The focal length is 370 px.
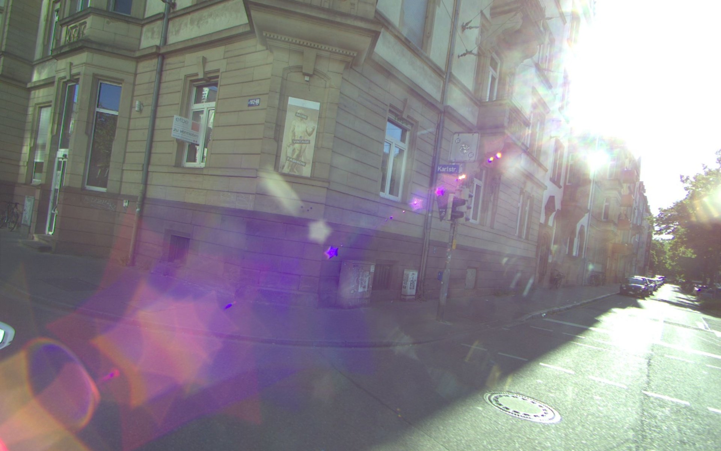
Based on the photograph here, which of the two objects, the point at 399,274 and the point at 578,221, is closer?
the point at 399,274

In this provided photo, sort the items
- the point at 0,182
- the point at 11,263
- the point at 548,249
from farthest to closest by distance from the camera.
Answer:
the point at 548,249, the point at 0,182, the point at 11,263

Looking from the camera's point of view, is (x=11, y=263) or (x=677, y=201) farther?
(x=677, y=201)

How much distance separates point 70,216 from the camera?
9860 mm

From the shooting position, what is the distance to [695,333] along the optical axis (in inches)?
456

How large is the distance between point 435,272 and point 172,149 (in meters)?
7.82

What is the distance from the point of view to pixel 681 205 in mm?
41111

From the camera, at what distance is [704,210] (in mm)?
38315

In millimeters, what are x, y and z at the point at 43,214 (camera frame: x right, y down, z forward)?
(-9270, -593, 10786)

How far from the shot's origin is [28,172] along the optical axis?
567 inches

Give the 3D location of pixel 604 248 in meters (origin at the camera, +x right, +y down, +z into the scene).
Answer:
(24.49, 1.24, 37.53)

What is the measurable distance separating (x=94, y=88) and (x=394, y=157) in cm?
832

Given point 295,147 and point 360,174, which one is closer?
point 295,147

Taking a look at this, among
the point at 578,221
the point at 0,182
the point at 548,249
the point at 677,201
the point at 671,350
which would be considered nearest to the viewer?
the point at 671,350

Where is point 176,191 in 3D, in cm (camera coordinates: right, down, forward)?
(-451, -103, 901)

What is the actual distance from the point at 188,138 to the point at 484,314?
859 centimetres

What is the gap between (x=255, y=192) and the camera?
7575mm

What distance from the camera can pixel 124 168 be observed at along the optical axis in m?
10.2

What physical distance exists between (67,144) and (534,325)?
1391cm

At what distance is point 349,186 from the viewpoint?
27.0 ft

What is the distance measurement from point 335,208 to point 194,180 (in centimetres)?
350

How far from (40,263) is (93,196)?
9.88 ft

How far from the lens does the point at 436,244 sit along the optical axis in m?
11.0
